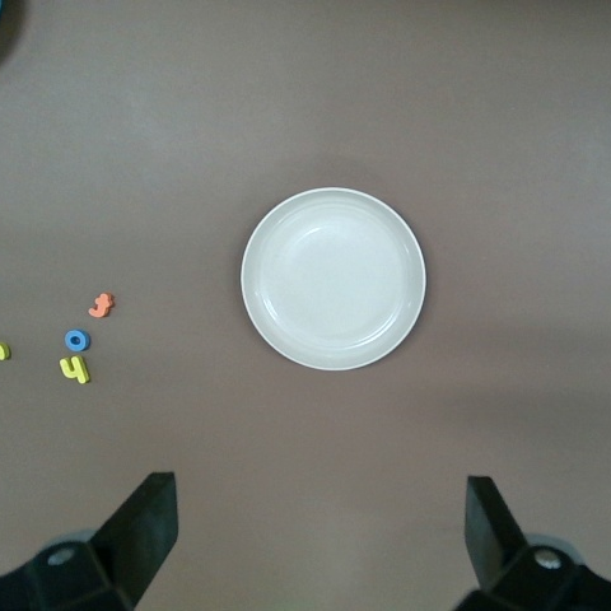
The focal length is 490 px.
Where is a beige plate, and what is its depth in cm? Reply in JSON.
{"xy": [334, 279], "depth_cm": 55.4}
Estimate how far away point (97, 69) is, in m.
0.525
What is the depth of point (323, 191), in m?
0.521
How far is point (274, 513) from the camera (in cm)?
61.7
